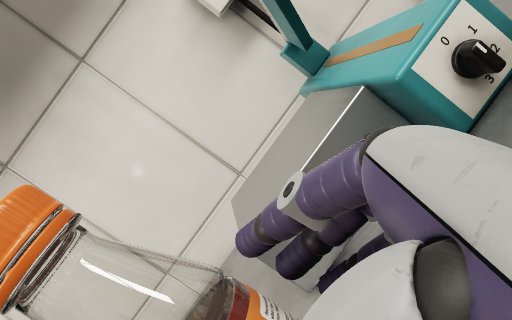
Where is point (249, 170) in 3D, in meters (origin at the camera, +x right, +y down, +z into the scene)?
(-0.011, 0.017, 0.771)

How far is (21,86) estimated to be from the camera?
2.359 ft

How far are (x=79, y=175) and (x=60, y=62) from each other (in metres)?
0.176

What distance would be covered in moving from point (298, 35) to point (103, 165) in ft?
1.238

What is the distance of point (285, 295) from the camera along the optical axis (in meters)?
0.461

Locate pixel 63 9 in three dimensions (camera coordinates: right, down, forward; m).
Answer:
(-0.291, -0.227, 0.713)

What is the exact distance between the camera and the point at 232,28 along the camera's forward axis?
29.23 inches

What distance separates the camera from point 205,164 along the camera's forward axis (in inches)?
30.01

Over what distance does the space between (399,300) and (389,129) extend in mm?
70

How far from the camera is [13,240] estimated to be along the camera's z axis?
150mm

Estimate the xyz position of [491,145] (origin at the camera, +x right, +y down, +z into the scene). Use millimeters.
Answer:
(49, -3, 97)

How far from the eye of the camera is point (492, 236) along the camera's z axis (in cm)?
7.1

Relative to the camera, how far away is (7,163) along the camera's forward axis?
732 millimetres

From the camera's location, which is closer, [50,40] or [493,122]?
[493,122]

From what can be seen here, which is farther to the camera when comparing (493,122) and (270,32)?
(270,32)

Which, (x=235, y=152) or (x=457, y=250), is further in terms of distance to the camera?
(x=235, y=152)

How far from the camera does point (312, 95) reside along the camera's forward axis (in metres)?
0.568

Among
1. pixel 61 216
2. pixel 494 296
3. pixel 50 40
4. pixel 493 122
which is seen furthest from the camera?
pixel 50 40

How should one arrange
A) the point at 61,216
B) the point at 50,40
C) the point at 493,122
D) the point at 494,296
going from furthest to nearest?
the point at 50,40 → the point at 493,122 → the point at 61,216 → the point at 494,296

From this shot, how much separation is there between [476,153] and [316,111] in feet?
1.317

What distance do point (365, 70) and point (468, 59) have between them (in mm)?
105

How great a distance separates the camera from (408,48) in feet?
1.153

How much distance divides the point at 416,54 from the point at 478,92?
0.055m
